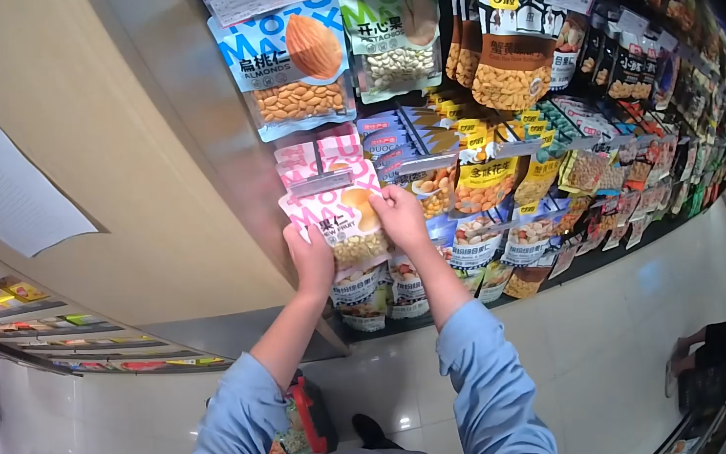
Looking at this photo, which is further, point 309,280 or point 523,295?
point 523,295

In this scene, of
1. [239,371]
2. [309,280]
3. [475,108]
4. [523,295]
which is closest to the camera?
[239,371]

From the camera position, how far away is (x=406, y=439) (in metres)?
1.212

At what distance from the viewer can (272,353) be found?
1.196 feet

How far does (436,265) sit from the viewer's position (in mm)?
438

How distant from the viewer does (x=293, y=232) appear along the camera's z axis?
512mm

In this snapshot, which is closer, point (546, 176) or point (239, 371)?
point (239, 371)

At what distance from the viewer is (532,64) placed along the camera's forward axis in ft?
1.307

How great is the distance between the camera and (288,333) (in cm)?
39.2

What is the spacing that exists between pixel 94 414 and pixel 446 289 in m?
2.630

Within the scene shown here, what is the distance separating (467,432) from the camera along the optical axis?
312 mm

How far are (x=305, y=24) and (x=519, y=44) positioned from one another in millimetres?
335

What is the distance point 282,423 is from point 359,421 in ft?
3.719

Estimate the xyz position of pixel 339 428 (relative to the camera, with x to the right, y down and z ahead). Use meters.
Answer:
(-0.080, 0.975, 1.216)

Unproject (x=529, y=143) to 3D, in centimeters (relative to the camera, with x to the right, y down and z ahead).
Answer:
(30.9, -15.1, 47.1)

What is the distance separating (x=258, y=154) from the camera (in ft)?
1.585

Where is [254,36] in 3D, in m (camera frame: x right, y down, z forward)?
(-0.134, -0.257, 0.319)

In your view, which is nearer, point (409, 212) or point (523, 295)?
point (409, 212)

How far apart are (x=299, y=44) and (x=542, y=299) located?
5.213 feet

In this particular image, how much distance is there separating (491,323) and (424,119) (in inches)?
16.23

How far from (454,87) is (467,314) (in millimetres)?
503

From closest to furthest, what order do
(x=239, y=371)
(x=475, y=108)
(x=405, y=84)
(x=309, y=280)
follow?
(x=239, y=371), (x=309, y=280), (x=405, y=84), (x=475, y=108)

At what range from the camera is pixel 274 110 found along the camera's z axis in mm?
431
